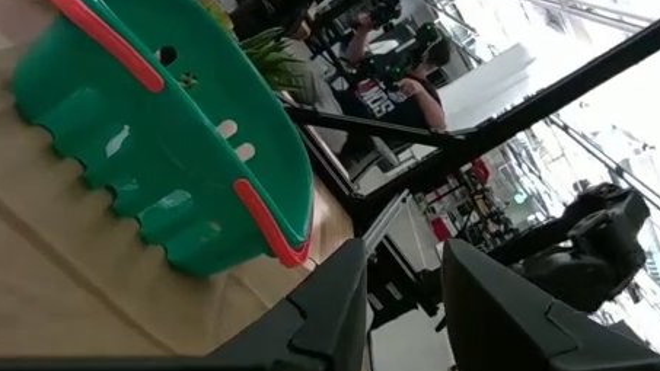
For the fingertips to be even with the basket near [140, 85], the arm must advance 0.165 m.
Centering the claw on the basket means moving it 0.136 m left and 0.017 m up.
